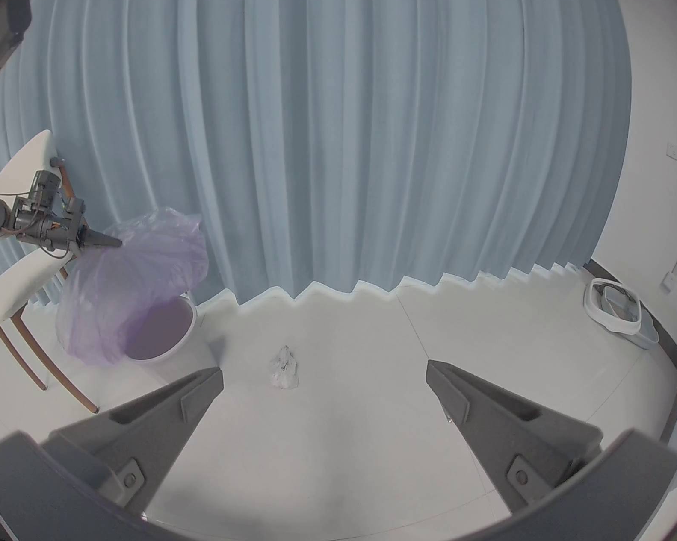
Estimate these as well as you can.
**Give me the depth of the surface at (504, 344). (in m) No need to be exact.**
0.63m.

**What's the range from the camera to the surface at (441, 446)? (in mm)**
421mm.

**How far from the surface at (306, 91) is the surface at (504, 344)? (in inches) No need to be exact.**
39in.

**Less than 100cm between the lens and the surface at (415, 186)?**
Yes.

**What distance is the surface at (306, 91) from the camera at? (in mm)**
484mm.

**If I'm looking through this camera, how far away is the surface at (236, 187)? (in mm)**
590mm.

